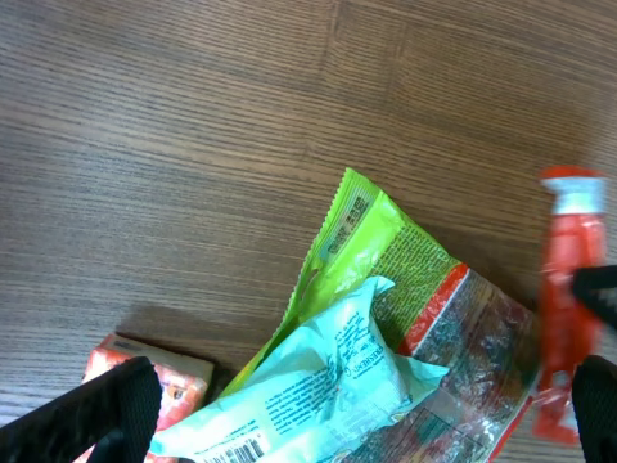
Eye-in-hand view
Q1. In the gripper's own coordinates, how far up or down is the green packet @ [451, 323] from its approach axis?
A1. down 6.8 centimeters

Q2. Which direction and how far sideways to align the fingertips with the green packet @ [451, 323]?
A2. right 4.5 centimeters

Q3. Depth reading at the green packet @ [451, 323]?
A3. 22.1 centimeters

